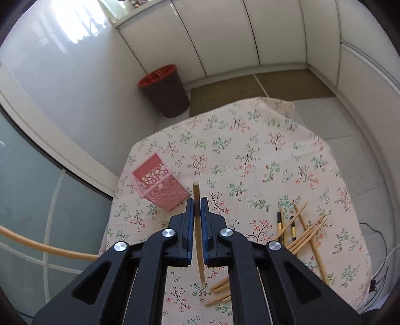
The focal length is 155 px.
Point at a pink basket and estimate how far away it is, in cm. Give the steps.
Position in the image: (159, 187)
Edges: (143, 197), (173, 173)
Size in pixels = sqrt((173 - 143)**2 + (197 - 173)**2) = 38 px
Real size ~ 7.0 cm
Depth = focal length * real size / size in pixels = 155 * 7.0 / 38 = 28.6 cm
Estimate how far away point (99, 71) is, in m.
0.542
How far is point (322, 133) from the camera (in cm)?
55.0
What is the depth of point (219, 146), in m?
0.382
